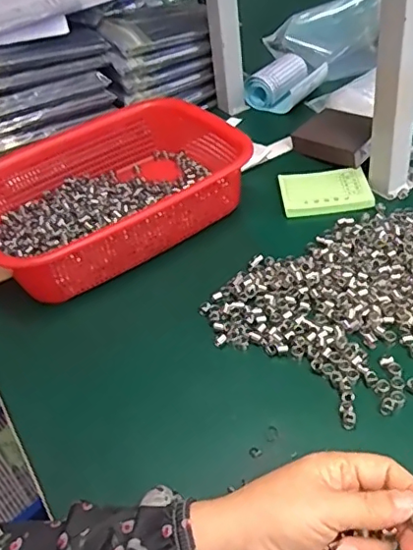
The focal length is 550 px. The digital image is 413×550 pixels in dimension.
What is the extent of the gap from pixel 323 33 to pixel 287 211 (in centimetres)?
45.7

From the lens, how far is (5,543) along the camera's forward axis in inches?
12.54

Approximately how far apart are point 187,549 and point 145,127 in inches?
20.40

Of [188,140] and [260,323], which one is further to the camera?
[188,140]

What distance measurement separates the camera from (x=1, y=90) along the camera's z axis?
676 millimetres

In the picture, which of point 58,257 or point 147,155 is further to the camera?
point 147,155

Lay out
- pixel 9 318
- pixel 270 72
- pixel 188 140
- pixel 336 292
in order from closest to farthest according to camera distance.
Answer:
pixel 336 292 → pixel 9 318 → pixel 188 140 → pixel 270 72

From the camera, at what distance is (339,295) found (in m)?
0.486

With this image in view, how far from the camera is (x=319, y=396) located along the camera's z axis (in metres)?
0.421

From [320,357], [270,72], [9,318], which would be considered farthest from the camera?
[270,72]

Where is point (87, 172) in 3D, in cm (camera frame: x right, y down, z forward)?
(-14.7, -12.7, 68.1)

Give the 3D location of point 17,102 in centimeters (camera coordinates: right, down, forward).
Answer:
(-23.7, -21.6, 69.1)

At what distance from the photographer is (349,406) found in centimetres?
40.6

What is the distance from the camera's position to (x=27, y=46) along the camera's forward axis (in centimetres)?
67.7

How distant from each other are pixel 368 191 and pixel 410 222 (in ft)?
0.258

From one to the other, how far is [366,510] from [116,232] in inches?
12.60

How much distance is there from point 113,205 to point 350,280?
26.1 centimetres

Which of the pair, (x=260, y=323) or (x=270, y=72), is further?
(x=270, y=72)

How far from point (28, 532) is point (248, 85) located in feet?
2.195

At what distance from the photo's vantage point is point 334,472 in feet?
1.030

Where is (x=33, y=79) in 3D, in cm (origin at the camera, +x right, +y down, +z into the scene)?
(-21.6, -24.6, 69.0)

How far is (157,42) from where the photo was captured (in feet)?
2.377

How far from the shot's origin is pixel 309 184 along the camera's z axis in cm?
62.2
